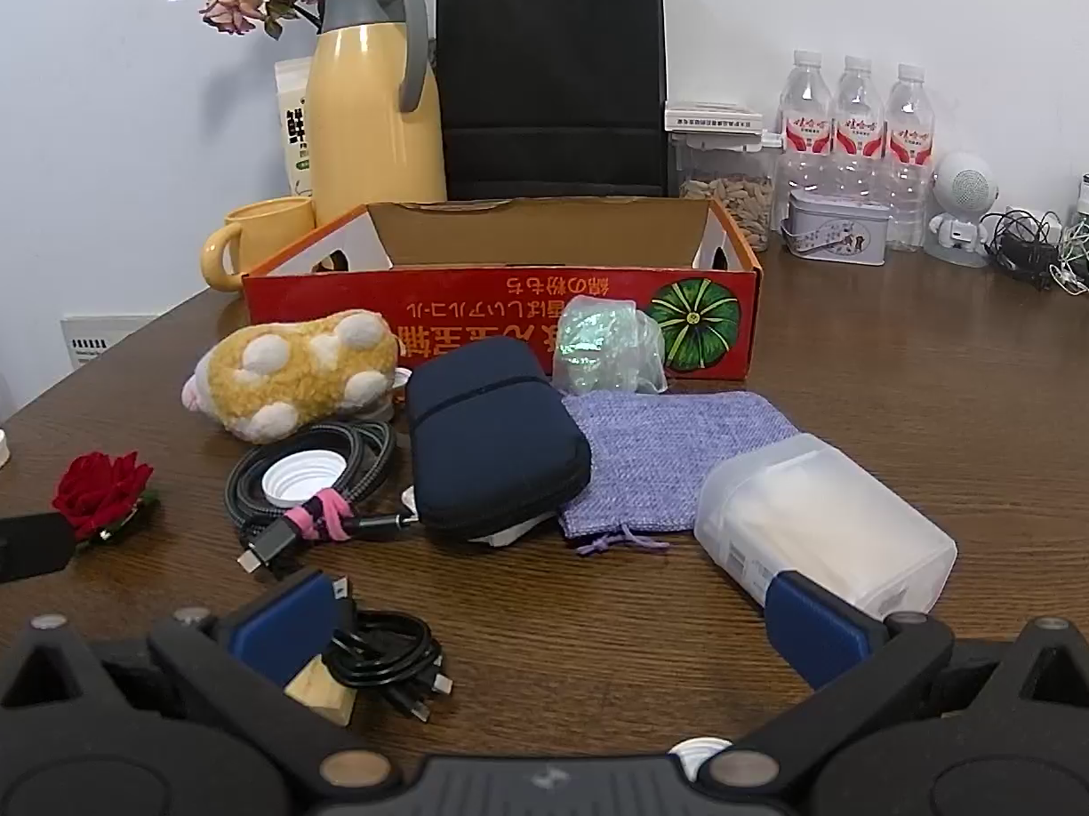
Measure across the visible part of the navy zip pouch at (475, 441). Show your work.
Real span ≈ 7.0 cm
Edge pixels: (410, 462), (568, 412)
Span in pixels = √((568 − 410)² + (462 − 412)²) = 166 px
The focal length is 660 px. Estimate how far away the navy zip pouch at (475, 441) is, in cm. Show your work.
Depth = focal length × real span ÷ span in pixels = 660 × 7.0 ÷ 166 = 27.8 cm
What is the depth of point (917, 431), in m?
0.339
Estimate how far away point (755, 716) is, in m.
0.191
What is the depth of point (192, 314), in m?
0.570
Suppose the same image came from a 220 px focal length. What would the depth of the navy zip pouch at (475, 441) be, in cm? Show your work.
Depth = focal length × real span ÷ span in pixels = 220 × 7.0 ÷ 166 = 9.3 cm
